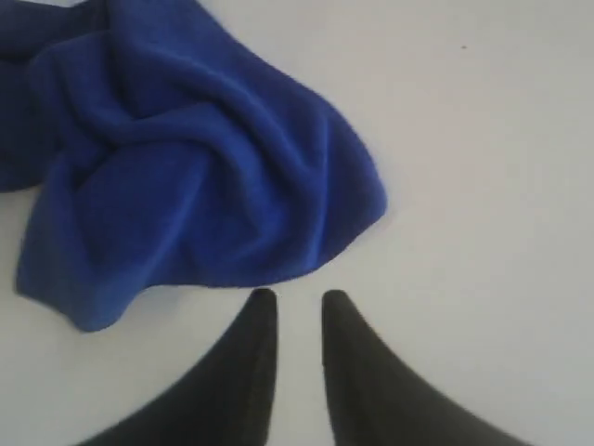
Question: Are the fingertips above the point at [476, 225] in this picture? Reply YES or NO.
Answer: NO

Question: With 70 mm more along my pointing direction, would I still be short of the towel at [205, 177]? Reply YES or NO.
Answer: YES

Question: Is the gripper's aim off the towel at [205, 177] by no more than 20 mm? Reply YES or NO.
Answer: NO

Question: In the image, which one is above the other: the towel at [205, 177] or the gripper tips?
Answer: the towel at [205, 177]

